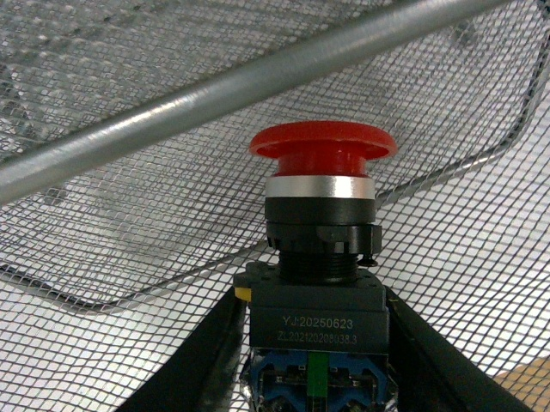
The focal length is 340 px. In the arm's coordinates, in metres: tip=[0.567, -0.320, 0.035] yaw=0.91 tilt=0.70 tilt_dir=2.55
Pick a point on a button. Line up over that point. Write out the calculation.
Button: pixel (320, 215)
Going straight down, the gripper lands at: (304, 283)
Gap right in the picture ≈ 0.002 m
Gap up in the picture ≈ 0.017 m
Picture right, in the arm's axes = (cos(yaw), sin(yaw)) = (cos(0.91), sin(0.91)) = (0.614, 0.790)
Picture up, in the arm's axes = (-sin(yaw), cos(yaw)) = (-0.790, 0.614)
Move = gap right · picture right + gap up · picture up = 0.002 · (0.614, 0.790) + 0.017 · (-0.790, 0.614) = (-0.012, 0.012) m
Target = tip + move = (0.567, -0.320) + (-0.012, 0.012) = (0.555, -0.308) m
Length of the move = √((-0.012)² + 0.012²) = 0.017 m
Lined up already (within 0.02 m)? 0.017 < 0.02, so yes
